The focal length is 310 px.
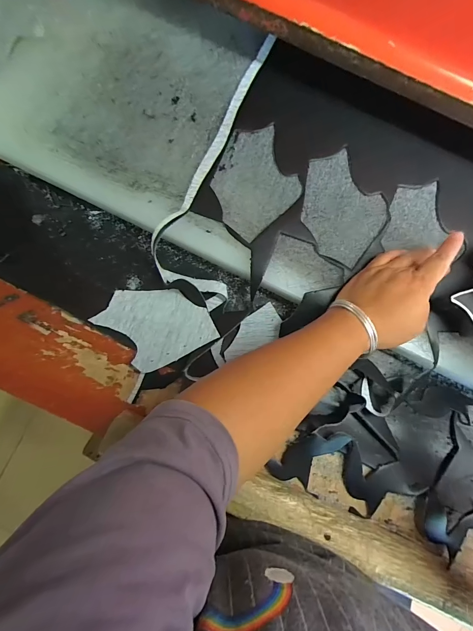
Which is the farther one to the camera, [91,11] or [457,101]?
[91,11]

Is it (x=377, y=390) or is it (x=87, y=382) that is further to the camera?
(x=377, y=390)

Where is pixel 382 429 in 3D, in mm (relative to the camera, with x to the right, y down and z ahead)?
(172, 135, 365)

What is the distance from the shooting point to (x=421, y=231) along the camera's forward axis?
1.227ft

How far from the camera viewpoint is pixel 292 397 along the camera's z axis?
0.807 feet

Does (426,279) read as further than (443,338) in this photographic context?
No

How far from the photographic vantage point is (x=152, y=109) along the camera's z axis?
36.9 cm

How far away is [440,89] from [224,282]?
30.7cm

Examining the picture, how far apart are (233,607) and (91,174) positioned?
0.410 meters

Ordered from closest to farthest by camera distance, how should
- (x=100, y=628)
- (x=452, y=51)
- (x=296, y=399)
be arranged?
1. (x=100, y=628)
2. (x=296, y=399)
3. (x=452, y=51)

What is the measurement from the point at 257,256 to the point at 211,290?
69 millimetres

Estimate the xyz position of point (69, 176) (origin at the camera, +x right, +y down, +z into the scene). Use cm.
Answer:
(-19.8, -16.5, 36.7)

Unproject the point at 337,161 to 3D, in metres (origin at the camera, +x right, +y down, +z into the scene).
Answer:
(0.124, -0.188, 0.377)

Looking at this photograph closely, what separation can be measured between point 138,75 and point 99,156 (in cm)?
10.7

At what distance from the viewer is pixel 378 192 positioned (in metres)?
0.375

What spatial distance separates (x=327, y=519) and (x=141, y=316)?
30.2 centimetres

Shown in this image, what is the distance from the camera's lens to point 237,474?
0.223 meters

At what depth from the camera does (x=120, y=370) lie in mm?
361

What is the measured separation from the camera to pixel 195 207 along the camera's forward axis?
0.363 m

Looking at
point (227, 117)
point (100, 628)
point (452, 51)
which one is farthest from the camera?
point (227, 117)

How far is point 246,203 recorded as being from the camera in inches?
14.59

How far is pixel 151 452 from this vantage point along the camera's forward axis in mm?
180

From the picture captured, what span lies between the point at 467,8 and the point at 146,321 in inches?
16.71
